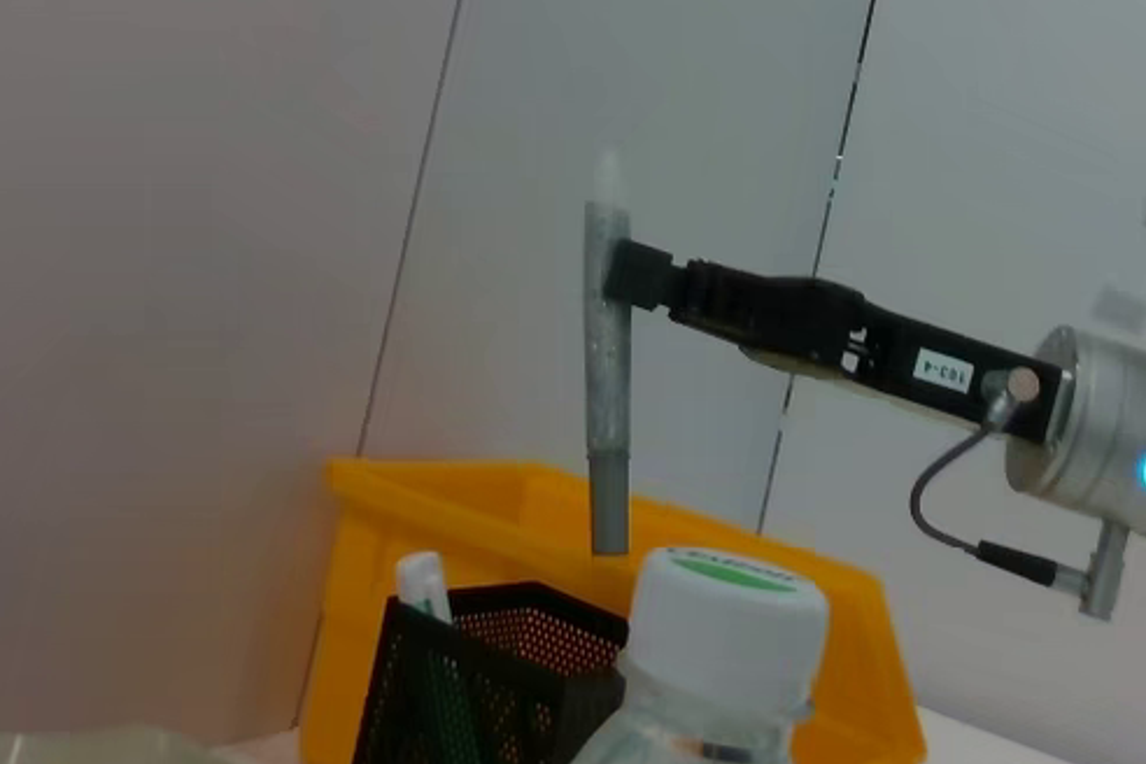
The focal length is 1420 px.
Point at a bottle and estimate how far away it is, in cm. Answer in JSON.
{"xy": [720, 660], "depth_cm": 22.4}
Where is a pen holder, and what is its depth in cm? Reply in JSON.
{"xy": [504, 688], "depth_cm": 40.2}
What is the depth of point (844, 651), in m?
0.576
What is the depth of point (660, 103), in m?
0.762
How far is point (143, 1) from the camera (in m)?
0.480
